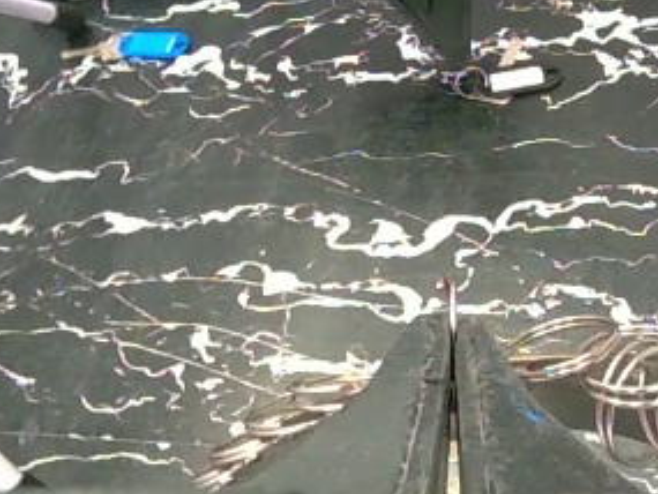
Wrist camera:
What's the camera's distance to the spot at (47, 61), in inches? 25.1 inches
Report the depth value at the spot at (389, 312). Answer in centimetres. 45.0 centimetres
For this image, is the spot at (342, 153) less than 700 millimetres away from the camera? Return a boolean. true
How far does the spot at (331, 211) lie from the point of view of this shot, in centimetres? 49.6 centimetres
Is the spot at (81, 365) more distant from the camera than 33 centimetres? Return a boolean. true
